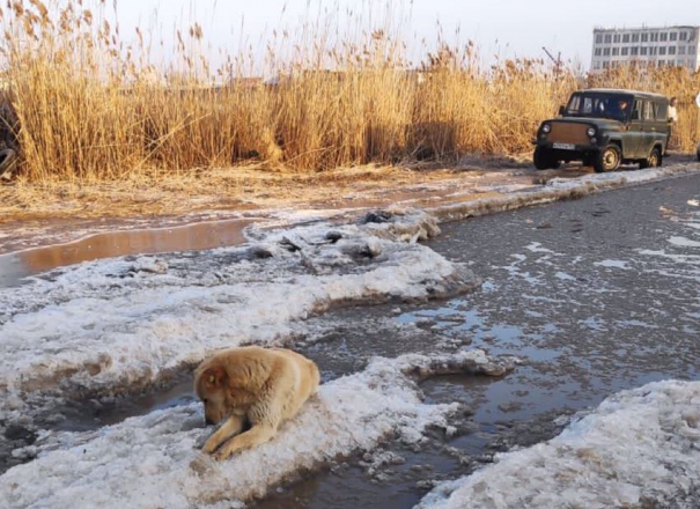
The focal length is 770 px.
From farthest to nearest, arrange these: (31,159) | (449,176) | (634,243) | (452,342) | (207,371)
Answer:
(449,176), (31,159), (634,243), (452,342), (207,371)

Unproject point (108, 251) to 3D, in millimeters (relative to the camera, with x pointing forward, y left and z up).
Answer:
(6667, 2129, 26)

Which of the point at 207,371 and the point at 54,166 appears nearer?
the point at 207,371

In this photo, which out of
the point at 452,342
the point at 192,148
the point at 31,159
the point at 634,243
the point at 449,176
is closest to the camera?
the point at 452,342

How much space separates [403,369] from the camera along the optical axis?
13.4ft

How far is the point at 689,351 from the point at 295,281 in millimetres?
2630

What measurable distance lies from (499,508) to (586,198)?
31.8 ft

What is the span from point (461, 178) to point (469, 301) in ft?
27.8

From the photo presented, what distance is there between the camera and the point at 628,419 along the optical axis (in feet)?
11.3

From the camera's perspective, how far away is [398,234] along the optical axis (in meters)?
7.66

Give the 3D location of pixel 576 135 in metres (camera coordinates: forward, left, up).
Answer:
(15.38, -4.49, 2.35)

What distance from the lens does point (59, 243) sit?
695cm

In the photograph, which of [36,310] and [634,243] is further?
[634,243]

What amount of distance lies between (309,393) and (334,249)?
336 cm

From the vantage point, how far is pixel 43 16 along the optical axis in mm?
10067

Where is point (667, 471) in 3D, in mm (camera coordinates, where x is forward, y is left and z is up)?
(3043, -1243, -852)

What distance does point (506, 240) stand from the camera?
8041 millimetres

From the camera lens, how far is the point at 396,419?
348 cm

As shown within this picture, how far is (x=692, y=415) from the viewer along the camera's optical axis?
3.49m

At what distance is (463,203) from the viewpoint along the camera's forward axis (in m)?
9.72

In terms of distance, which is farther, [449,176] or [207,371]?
[449,176]

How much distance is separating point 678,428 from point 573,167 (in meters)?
14.0

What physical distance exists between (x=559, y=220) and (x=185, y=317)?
6180 millimetres
